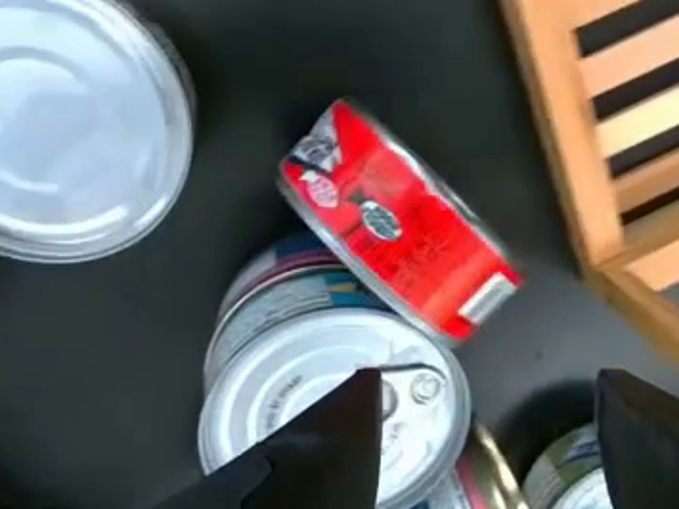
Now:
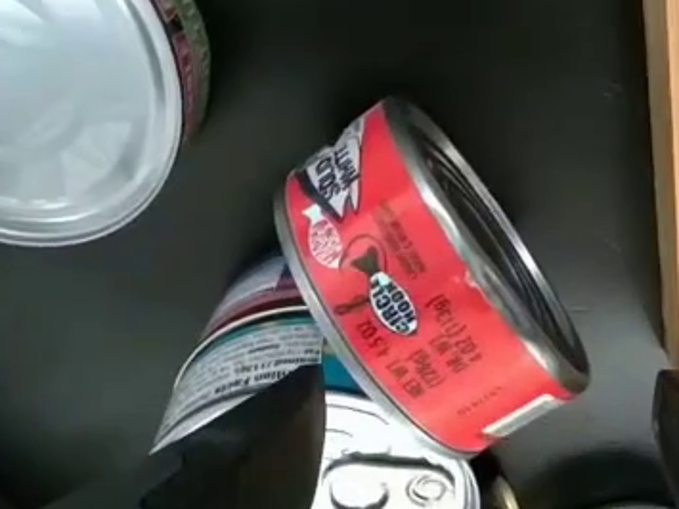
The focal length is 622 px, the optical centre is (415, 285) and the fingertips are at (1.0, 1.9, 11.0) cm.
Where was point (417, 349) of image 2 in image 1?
[404, 248]
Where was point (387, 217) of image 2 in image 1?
[365, 164]
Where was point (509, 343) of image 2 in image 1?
[467, 233]
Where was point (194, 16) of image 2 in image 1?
[183, 65]
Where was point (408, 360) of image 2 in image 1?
[398, 259]
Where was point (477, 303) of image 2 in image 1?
[441, 207]
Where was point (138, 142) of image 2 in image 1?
[156, 161]
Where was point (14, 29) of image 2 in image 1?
[57, 89]
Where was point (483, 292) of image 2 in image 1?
[442, 200]
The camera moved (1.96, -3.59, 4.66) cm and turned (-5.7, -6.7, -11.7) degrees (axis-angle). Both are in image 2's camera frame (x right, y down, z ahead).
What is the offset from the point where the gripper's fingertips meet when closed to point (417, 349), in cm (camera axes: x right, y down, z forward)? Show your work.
Same point in image 1: (404, 248)
Lens distortion: small
Corrected for the turn = (404, 248) rotated by (5.7, 6.7, 11.7) degrees = (491, 191)
Shift in y = 191 − 349 = -158 px
Pixels from centre = 191 − 285 = -94 px
Depth = (focal length × move down − pixels from centre × move ahead) ÷ shift = (622 × (-3.59) − (-94) × 4.66) ÷ (-158) = (-2232.98 − (-438.04)) ÷ (-158) = -1794.94 ÷ (-158) = 11.4 cm
Right of the camera = (x − centre x) × depth ÷ focal length = (417 − 415) × 11.4 ÷ 622 = 0.0 cm
Down from the camera = (y − centre y) × depth ÷ focal length = (349 − 285) × 11.4 ÷ 622 = 1.2 cm
Offset = (right, down, depth) − fingertips = (0.0, 1.2, 11.4) − (1.0, 1.9, 11.0) = (-1.0, -0.7, 0.4) cm
Would the fingertips close on that exact spot? maybe
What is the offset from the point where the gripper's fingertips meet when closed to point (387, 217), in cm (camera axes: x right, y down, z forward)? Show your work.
Same point in image 1: (365, 164)
Lens distortion: small
Corrected for the turn = (365, 164) rotated by (5.7, 6.7, 11.7) degrees = (470, 98)
Shift in y = 98 − 217 = -119 px
Pixels from centre = 98 − 285 = -187 px
Depth = (focal length × move down − pixels from centre × move ahead) ÷ shift = (622 × (-3.59) − (-187) × 4.66) ÷ (-119) = (-2232.98 − (-871.42)) ÷ (-119) = -1361.56 ÷ (-119) = 11.4 cm
Right of the camera = (x − centre x) × depth ÷ focal length = (387 − 415) × 11.4 ÷ 622 = -0.5 cm
Down from the camera = (y − centre y) × depth ÷ focal length = (217 − 285) × 11.4 ÷ 622 = -1.2 cm
Offset = (right, down, depth) − fingertips = (-0.5, -1.2, 11.4) − (1.0, 1.9, 11.0) = (-1.5, -3.1, 0.4) cm
Would the fingertips close on that exact spot? no
